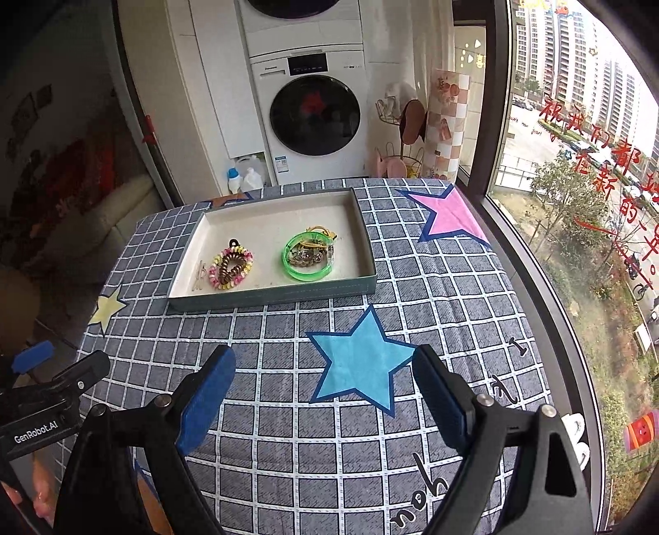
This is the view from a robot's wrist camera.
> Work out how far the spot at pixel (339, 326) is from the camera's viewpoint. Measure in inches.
11.8 in
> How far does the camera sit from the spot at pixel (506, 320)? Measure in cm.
27.1 cm
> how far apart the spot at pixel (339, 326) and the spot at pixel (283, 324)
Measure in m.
0.069 m
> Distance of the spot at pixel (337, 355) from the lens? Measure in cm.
27.7 cm
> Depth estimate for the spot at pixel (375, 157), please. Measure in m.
1.299 m
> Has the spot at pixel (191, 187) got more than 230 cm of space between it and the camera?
no
